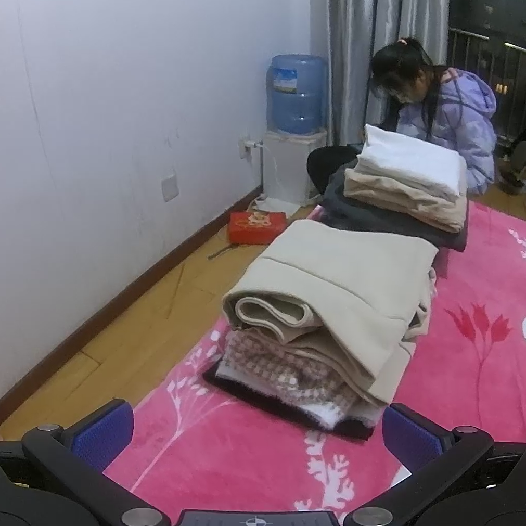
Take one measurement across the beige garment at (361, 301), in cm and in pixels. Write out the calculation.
True size ≈ 22.0 cm
Edges: (266, 250), (420, 334)
Apparent size = √((420 − 266)² + (334 − 250)²) = 175 px
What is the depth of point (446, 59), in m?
1.240
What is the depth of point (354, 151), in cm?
119.7
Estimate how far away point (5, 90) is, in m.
0.644
